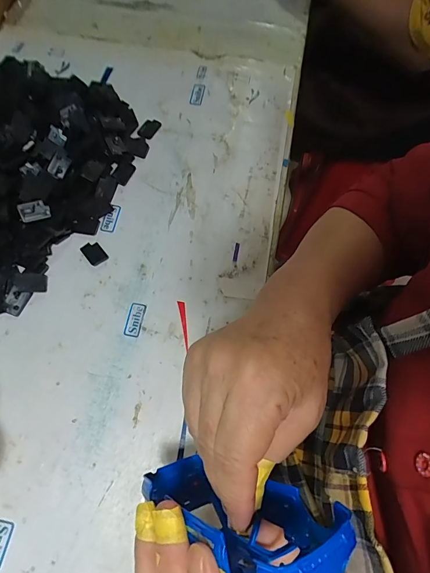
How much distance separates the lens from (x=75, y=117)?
38.1 centimetres

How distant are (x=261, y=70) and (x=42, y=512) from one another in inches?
20.66

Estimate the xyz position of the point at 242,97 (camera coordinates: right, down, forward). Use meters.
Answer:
(0.034, -0.235, 0.431)

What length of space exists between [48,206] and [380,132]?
0.61 m

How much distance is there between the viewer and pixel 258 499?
6.97 inches

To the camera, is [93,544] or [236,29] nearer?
[93,544]

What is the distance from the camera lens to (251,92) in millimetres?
428

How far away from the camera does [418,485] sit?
0.639 ft

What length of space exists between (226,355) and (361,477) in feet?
0.35

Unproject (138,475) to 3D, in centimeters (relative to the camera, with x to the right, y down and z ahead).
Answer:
(-6.3, 15.6, 28.7)

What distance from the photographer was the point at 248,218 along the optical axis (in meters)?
0.37

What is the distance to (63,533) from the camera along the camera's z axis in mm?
272

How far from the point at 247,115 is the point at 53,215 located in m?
0.26

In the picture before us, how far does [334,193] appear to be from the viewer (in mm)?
931

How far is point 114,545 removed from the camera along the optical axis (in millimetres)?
270

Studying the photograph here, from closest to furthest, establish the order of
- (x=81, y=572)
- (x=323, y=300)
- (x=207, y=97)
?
1. (x=323, y=300)
2. (x=81, y=572)
3. (x=207, y=97)

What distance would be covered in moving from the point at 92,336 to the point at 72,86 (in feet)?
1.02

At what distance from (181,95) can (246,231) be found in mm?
213

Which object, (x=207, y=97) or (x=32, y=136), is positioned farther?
(x=207, y=97)

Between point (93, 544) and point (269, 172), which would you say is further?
point (269, 172)

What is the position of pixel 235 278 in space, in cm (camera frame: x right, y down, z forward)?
(2.0, -0.8, 35.0)

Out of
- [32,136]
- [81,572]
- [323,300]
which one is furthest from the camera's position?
[32,136]

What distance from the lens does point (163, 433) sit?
0.30 metres
